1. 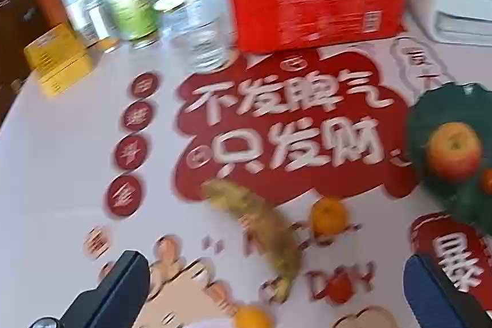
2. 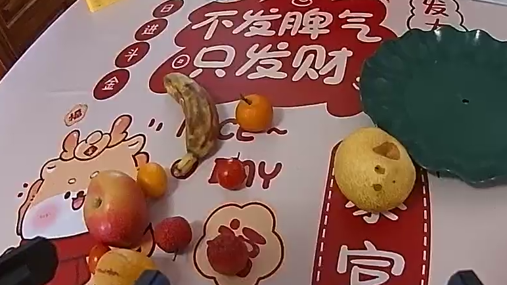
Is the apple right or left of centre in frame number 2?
left

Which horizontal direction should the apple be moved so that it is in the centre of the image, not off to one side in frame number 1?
left

